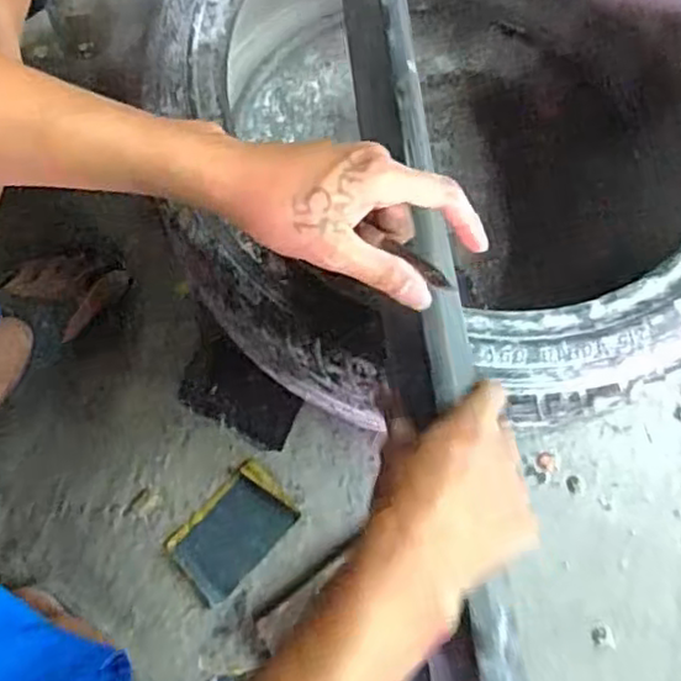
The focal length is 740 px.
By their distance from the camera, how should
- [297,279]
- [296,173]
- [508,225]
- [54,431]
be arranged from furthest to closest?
1. [508,225]
2. [54,431]
3. [297,279]
4. [296,173]

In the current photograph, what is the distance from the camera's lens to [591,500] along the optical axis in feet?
2.48

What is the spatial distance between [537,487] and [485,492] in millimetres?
379

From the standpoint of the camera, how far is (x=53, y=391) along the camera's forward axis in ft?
2.39

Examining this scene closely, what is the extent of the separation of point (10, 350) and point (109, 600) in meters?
0.24

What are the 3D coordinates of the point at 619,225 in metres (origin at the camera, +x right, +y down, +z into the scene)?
(0.299, -0.126, 0.786)

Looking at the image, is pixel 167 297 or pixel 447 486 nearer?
pixel 447 486

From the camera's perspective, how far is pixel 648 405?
780 millimetres

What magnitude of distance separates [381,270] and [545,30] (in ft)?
1.91

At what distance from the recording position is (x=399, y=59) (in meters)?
0.50

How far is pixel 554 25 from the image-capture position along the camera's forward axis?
834 mm

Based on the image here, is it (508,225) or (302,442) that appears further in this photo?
(508,225)

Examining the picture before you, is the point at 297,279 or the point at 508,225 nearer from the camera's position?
the point at 297,279

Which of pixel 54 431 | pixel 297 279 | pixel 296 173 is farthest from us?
pixel 54 431

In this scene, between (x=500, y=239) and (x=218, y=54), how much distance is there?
382 mm

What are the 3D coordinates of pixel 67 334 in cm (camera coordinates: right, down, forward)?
(-26.7, -0.8, 72.2)

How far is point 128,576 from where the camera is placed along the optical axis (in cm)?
70.7

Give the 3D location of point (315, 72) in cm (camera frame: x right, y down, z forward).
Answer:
(-3.0, -32.6, 85.1)

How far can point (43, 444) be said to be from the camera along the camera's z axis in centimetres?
72.1

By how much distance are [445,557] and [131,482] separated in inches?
16.83

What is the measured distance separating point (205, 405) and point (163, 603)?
0.581ft

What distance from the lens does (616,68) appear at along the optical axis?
2.665 ft

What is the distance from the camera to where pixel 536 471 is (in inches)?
29.94
